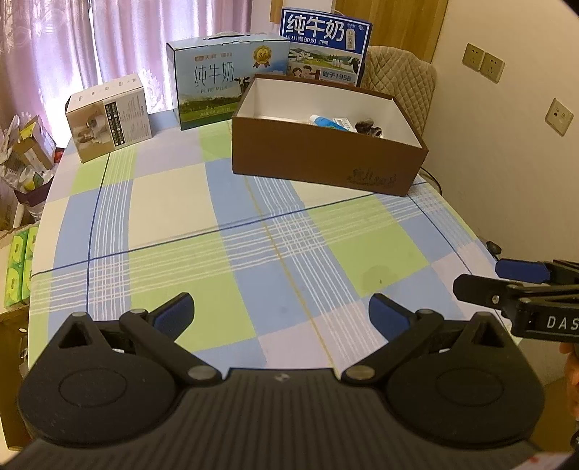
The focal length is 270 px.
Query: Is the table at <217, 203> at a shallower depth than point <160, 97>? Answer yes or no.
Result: yes
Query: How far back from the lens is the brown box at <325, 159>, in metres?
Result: 0.446 metres
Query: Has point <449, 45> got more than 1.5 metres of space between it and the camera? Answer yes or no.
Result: no
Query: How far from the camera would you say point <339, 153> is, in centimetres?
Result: 43.4 centimetres
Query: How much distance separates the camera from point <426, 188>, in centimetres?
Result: 52.8 centimetres
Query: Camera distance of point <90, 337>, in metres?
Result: 0.065 metres
